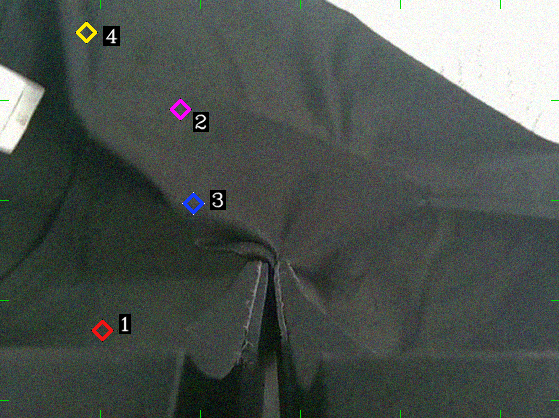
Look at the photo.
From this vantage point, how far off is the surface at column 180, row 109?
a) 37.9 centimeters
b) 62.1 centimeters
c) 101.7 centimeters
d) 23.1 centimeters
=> d)
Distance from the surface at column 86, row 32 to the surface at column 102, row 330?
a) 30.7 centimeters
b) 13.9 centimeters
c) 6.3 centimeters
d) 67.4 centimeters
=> b)
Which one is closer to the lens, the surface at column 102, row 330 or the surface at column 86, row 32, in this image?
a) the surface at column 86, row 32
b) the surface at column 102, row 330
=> a)
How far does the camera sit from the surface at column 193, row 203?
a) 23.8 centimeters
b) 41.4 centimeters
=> a)
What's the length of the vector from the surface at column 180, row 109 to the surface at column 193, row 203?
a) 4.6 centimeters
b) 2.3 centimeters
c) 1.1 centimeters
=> a)
